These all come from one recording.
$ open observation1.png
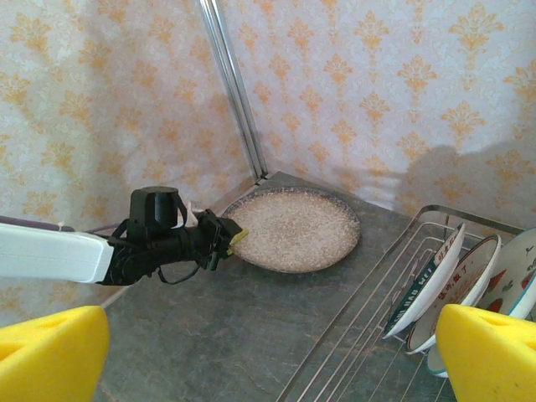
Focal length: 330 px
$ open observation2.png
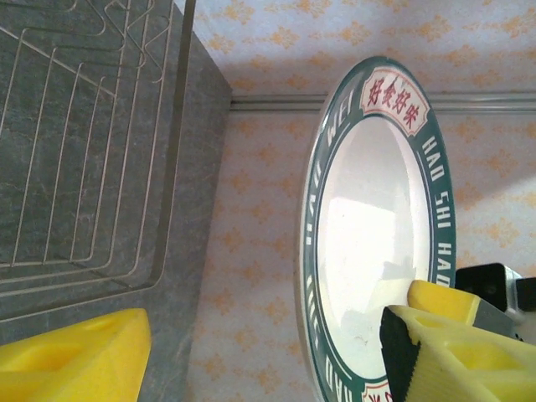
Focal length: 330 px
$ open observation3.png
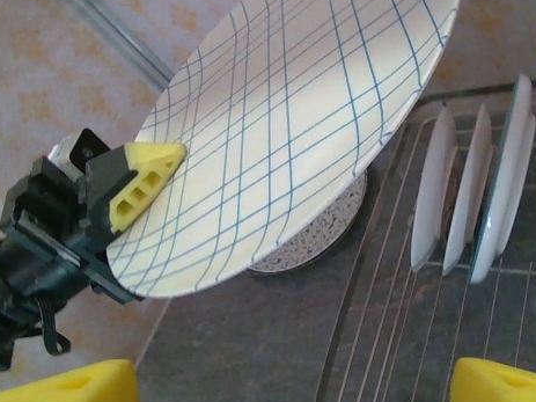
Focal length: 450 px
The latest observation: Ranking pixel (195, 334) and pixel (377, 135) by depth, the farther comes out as pixel (195, 334).
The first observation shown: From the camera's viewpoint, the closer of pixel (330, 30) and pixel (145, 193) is pixel (145, 193).
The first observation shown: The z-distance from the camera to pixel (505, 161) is 46.4 cm.
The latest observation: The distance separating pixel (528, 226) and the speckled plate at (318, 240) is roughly 27.1 cm.
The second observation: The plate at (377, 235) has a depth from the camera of 18.2 cm.
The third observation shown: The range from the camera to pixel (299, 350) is 59.4 cm.
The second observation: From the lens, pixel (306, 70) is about 68.1 cm away.
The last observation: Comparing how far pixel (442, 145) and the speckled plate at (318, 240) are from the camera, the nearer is pixel (442, 145).
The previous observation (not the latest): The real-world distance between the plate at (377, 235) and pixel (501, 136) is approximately 66.7 cm.
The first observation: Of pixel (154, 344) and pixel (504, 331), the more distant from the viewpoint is pixel (154, 344).
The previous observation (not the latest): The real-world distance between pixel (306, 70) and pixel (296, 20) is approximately 14.2 cm.
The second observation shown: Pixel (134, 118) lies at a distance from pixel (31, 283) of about 24.6 cm.
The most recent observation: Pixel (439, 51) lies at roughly 16.4 cm from the camera.
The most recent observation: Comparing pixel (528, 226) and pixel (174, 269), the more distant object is pixel (528, 226).
